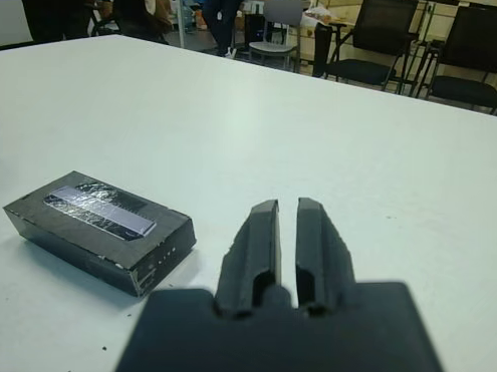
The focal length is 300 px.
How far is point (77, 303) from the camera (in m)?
0.180
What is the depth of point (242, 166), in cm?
32.5
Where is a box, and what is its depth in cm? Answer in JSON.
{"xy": [126, 239], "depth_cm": 18.8}
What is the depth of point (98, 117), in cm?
38.8
